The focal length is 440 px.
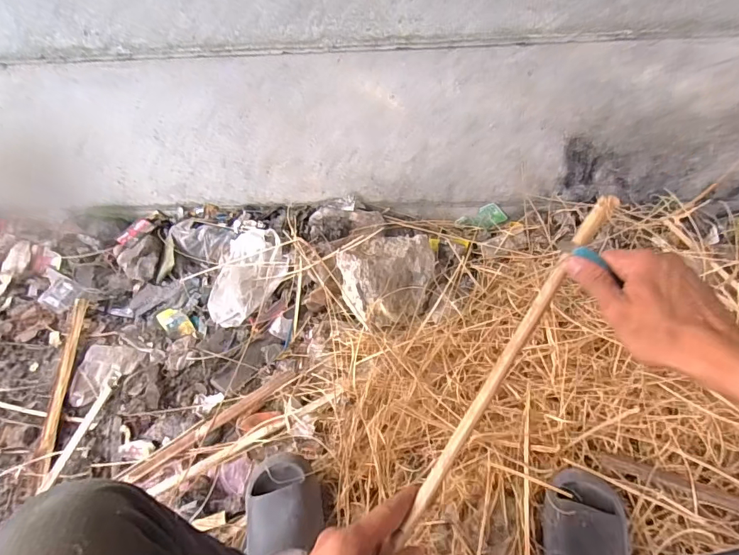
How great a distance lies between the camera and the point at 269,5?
2.568ft

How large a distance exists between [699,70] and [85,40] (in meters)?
1.15

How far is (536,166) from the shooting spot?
0.97m

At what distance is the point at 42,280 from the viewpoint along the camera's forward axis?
1.14 meters

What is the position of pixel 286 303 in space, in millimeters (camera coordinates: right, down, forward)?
(-188, 60, 1021)

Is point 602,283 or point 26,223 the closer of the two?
point 602,283

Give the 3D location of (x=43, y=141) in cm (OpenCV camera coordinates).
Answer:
(-77.1, -32.3, 107.9)

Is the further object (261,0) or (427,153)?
(427,153)

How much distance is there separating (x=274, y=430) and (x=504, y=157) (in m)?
0.75

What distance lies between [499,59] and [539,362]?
22.74 inches

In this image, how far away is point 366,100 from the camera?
0.91 m

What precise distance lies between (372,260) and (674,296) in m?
0.66

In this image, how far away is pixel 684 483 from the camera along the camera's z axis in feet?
2.23

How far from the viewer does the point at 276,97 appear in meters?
0.92

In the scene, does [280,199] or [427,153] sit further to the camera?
[280,199]

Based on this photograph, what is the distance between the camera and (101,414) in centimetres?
89.5

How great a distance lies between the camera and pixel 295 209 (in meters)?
1.13

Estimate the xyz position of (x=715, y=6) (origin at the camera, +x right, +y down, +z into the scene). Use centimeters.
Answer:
(57.1, -44.7, 70.2)

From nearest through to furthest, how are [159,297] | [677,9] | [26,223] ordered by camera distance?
1. [677,9]
2. [159,297]
3. [26,223]

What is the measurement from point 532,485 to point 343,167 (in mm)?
765

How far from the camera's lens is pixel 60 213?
3.967 feet

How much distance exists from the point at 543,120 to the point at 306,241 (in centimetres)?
58.4

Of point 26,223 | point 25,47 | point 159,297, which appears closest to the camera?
point 25,47
